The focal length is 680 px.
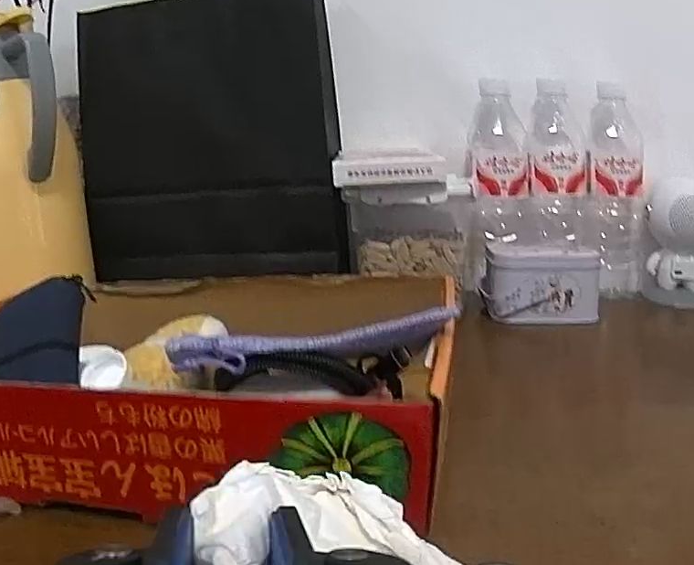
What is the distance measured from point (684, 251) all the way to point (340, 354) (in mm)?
499

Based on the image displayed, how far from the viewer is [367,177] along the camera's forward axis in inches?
22.65

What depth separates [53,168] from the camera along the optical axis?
20.89 inches

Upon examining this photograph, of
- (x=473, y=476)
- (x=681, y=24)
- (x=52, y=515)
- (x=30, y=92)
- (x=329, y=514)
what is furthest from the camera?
(x=681, y=24)

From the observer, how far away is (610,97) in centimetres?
65.9

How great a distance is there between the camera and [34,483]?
300 millimetres

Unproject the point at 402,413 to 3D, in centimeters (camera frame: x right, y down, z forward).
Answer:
(2.2, 5.0, 25.8)

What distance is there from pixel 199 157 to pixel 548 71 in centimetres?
38.1

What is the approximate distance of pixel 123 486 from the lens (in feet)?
0.950

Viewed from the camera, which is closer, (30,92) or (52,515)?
(52,515)

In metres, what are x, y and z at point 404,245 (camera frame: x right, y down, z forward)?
(0.052, -0.034, 0.616)

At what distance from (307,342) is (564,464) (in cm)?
15.8

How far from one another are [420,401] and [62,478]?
0.573 feet

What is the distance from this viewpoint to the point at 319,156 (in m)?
0.617

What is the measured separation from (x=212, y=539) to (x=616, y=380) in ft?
1.339

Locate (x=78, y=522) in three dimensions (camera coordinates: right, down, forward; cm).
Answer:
(-12.8, 11.5, 29.5)

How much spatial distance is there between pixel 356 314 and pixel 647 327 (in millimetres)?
290

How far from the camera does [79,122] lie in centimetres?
64.6

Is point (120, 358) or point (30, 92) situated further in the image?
point (30, 92)

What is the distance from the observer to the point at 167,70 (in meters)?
0.629

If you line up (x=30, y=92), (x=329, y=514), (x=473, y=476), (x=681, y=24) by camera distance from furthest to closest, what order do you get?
(x=681, y=24)
(x=30, y=92)
(x=473, y=476)
(x=329, y=514)

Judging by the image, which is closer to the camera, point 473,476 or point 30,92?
point 473,476

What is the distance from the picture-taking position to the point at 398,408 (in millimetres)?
257
